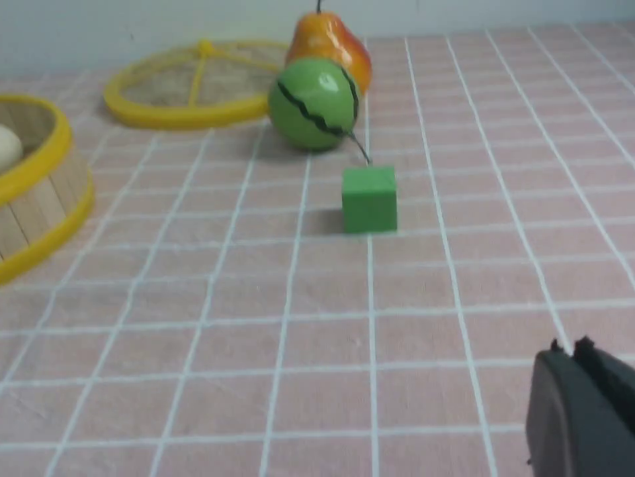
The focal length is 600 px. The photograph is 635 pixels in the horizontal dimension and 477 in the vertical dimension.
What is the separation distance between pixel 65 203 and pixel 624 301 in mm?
366

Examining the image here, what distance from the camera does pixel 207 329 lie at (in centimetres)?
34.1

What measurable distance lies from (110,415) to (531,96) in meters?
0.453

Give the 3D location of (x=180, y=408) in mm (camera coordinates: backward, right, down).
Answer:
(-295, -67, 83)

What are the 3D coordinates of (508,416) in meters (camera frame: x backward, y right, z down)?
(-0.267, 0.086, 0.080)

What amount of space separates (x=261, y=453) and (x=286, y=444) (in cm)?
1.1

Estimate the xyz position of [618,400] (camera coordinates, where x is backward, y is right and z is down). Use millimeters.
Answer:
(-90, 46, 25)

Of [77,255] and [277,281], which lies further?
[77,255]

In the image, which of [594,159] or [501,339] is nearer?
[501,339]

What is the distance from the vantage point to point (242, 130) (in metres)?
0.568

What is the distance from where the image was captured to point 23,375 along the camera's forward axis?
0.327 meters

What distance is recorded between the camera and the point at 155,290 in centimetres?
37.6

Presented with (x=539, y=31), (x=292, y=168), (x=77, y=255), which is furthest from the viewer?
(x=539, y=31)

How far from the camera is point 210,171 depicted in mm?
507

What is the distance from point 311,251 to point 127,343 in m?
0.126

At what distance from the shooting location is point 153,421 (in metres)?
0.290

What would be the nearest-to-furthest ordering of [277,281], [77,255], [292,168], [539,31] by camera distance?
[277,281]
[77,255]
[292,168]
[539,31]

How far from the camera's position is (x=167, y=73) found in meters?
0.658

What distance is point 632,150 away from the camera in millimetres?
455

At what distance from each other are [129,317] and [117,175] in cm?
19.8

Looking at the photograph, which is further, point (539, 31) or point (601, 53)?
point (539, 31)

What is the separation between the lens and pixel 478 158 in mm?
472

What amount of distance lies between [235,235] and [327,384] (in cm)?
15.8
